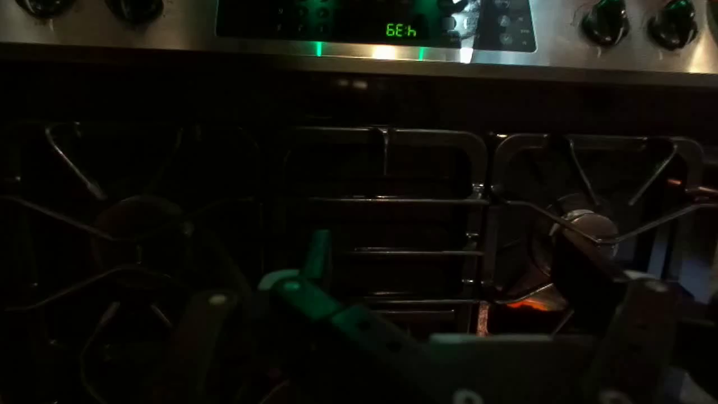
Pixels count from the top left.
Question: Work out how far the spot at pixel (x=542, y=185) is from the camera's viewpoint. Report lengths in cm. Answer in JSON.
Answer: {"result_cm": 42.2}

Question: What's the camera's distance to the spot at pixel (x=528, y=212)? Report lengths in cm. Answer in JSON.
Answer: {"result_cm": 42.4}

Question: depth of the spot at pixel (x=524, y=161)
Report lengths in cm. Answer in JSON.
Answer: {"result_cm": 41.5}

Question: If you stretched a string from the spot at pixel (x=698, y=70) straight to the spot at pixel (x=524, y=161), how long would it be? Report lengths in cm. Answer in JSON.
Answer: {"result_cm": 19.2}

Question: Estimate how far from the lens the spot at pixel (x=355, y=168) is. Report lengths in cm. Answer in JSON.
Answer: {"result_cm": 40.4}

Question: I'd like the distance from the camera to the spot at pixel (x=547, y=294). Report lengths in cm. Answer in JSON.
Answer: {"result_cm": 44.5}

